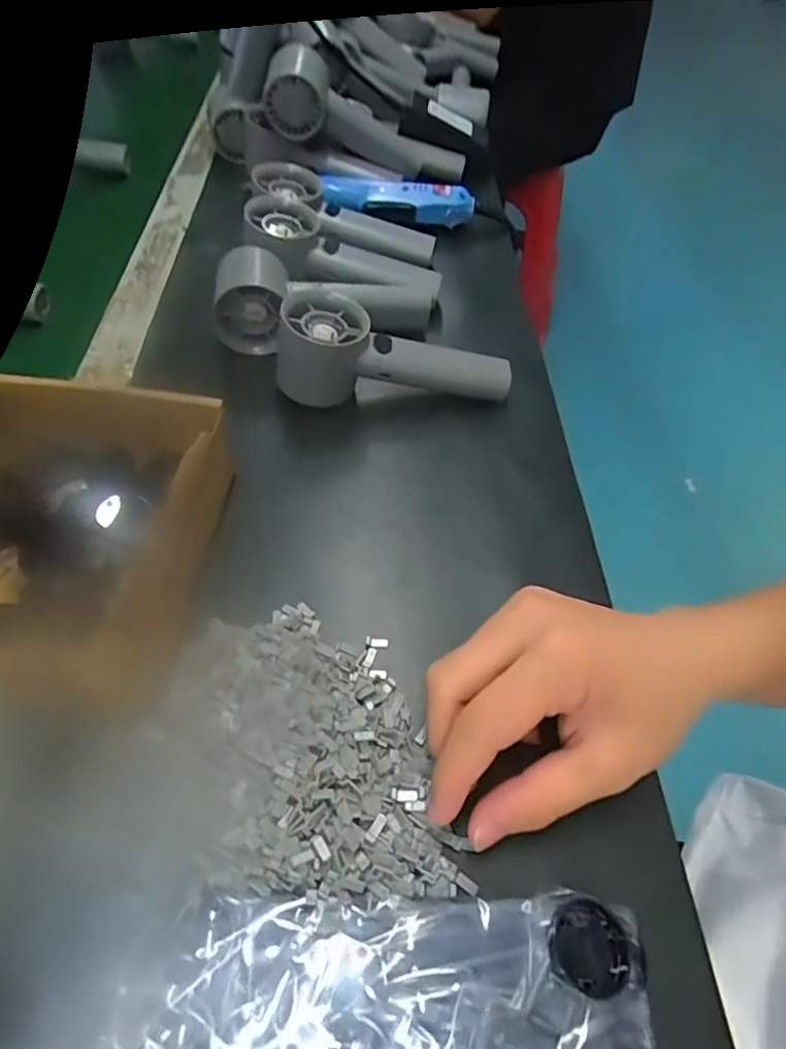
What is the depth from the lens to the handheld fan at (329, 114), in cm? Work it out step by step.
Edge pixels: (274, 53), (456, 183)
True size across the line of sight ≈ 22.0 cm
Apparent size = sqrt((456 - 274)^2 + (183 - 53)^2) = 224 px
Focal length ≈ 580 px
Depth = focal length * true size / apparent size = 580 * 22.0 / 224 = 57.0 cm
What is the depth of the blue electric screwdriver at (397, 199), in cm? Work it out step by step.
Edge pixels: (322, 195), (474, 209)
True size across the line of sight ≈ 14.5 cm
Apparent size = sqrt((474 - 322)^2 + (209 - 195)^2) = 153 px
Depth = focal length * true size / apparent size = 580 * 14.5 / 153 = 55.0 cm
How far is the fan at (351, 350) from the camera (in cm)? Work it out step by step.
Edge pixels: (275, 362), (509, 363)
True size across the line of sight ≈ 16.0 cm
Apparent size = sqrt((509 - 275)^2 + (363 - 362)^2) = 234 px
Depth = focal length * true size / apparent size = 580 * 16.0 / 234 = 39.7 cm
